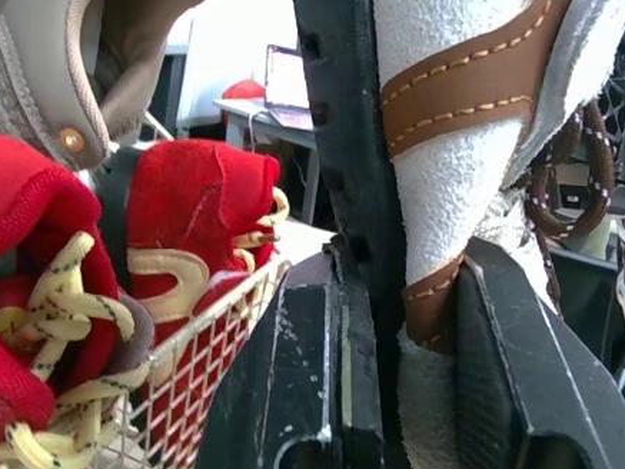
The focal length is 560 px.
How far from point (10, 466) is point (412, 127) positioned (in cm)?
13.1

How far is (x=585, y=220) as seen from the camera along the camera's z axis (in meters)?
0.117

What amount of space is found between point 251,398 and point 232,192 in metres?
0.173

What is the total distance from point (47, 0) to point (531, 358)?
205 mm

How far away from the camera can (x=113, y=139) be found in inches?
10.58

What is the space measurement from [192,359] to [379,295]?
18.8 cm

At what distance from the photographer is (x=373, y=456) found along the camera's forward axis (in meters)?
0.061

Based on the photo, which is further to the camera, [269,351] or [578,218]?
[578,218]

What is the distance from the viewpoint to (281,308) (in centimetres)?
7.2

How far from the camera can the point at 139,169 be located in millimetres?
227

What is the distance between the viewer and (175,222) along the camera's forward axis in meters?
0.228

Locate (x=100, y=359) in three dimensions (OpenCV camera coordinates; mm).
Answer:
(-58, 34, 159)

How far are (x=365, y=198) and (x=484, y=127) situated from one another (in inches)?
0.72

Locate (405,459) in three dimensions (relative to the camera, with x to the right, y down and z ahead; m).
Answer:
(0.014, 0.035, 0.087)

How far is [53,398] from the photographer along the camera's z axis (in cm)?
14.8

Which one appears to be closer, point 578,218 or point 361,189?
point 361,189

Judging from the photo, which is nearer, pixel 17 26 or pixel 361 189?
pixel 361 189

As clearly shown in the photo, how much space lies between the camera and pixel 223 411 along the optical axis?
0.064 m

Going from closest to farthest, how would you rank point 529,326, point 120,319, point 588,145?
1. point 529,326
2. point 588,145
3. point 120,319

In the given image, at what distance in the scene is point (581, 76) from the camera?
73 mm

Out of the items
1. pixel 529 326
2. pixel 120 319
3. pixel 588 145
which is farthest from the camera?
pixel 120 319

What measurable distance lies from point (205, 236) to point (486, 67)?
0.576 feet

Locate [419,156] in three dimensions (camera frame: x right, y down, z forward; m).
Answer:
(0.014, -0.010, 0.072)
